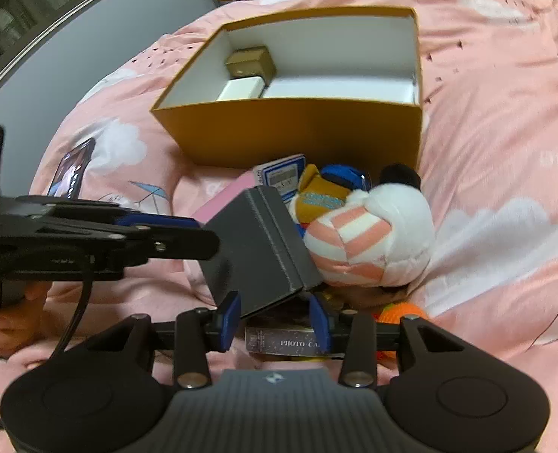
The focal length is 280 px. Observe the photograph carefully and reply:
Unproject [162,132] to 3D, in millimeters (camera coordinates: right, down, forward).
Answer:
(-160, -130, 351)

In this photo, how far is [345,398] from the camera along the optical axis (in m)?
0.05

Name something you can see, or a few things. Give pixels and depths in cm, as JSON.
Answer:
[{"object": "plush toy", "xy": [371, 237], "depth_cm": 17.0}]

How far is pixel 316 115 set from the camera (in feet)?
0.77

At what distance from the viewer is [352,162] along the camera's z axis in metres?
0.28

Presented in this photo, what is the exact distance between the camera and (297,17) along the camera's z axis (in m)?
0.33

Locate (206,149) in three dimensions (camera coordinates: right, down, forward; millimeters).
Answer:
(-92, -98, 341)

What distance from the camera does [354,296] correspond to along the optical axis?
0.21 m

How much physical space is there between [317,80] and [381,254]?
33.4cm

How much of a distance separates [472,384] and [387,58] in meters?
0.43

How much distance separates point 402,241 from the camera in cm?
17.4

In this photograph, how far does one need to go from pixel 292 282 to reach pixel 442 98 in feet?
1.01

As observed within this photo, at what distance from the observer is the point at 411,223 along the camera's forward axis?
0.582 feet

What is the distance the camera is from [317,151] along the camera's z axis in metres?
0.28

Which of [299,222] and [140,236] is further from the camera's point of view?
[299,222]

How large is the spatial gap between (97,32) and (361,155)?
5.212ft

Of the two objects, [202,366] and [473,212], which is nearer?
[202,366]
